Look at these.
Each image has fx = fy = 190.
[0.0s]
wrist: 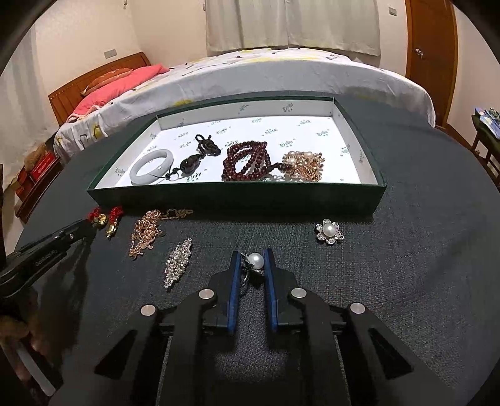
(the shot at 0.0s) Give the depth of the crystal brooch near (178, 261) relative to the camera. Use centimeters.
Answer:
Around 13.6 cm.
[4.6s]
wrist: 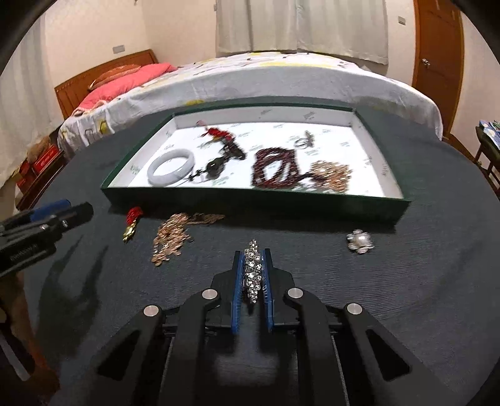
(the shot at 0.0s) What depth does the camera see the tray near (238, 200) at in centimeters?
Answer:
Around 15.5 cm.
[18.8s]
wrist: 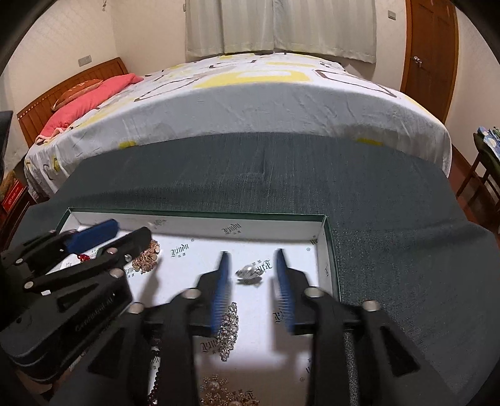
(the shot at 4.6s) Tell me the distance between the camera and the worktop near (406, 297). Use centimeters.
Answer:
Around 10.1 cm.
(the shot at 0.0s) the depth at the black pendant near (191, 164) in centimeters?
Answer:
Around 20.9 cm.
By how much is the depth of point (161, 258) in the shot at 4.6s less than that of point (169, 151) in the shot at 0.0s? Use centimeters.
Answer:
9.2 cm.
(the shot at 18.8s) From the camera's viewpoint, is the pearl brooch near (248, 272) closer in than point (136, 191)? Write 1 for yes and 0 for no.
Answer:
1
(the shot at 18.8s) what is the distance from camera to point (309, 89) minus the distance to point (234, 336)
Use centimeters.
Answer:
Around 17.4 cm.
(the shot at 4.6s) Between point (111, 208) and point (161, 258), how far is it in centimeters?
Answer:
Around 13.0 cm.
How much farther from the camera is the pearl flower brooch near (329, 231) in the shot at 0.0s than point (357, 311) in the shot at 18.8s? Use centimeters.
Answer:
7.1 cm.
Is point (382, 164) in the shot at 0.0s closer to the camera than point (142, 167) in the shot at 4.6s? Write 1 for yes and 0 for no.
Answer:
1
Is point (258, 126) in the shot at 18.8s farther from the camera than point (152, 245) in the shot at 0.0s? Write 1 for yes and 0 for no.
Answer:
1
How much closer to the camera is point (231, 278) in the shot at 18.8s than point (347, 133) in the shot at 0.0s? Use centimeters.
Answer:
5.6 cm.
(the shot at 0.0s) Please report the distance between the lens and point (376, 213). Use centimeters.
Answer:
Around 14.6 cm.
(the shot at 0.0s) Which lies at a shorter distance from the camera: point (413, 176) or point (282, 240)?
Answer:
Point (282, 240).
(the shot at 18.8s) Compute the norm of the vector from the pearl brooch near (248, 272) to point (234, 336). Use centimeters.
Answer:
Around 5.4 cm.
